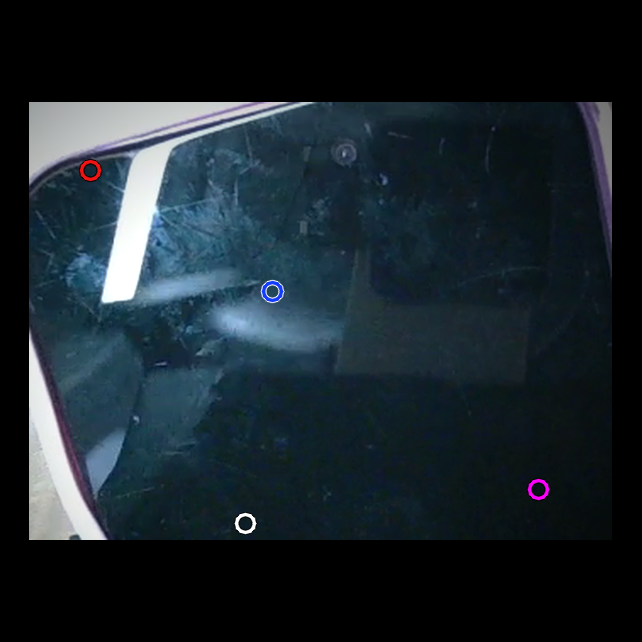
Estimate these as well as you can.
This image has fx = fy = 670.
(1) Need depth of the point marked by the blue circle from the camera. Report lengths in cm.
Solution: The depth is 8.5 cm.
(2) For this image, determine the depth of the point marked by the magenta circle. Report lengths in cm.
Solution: Estimated at 8.2 cm.
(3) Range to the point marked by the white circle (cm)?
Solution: Roughly 8.8 cm from the viewpoint.
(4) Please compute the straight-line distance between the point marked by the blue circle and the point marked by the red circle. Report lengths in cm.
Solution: About 2.7 cm, straight-line.
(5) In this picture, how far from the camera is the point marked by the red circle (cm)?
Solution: Roughly 8.8 cm.
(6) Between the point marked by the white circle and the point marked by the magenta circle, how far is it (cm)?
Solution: 3.9 cm or so.
